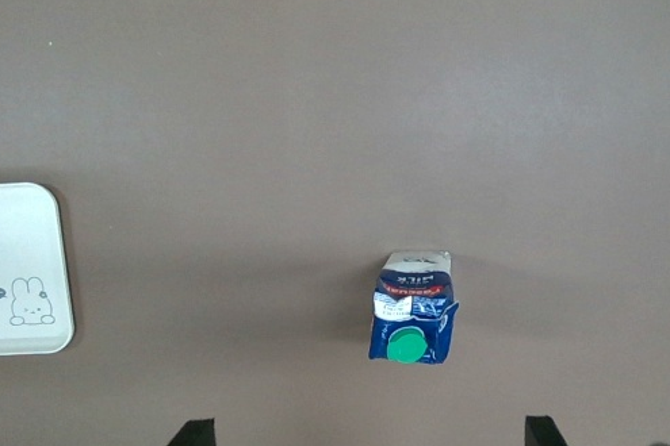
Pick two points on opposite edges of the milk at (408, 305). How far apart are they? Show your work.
Actual span: about 7.6 cm
Edge pixels: (372, 303), (457, 309)
Span in the image = sqrt((457 - 372)^2 + (309 - 303)^2) = 85 px
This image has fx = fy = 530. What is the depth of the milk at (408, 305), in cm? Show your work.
Distance = focal length * actual span / span in the image = 530 * 7.6 / 85 = 47.4 cm
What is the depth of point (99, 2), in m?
0.62
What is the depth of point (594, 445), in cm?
66.6
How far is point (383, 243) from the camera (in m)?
0.64
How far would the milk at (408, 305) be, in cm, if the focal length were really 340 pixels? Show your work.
Distance = focal length * actual span / span in the image = 340 * 7.6 / 85 = 30.4 cm
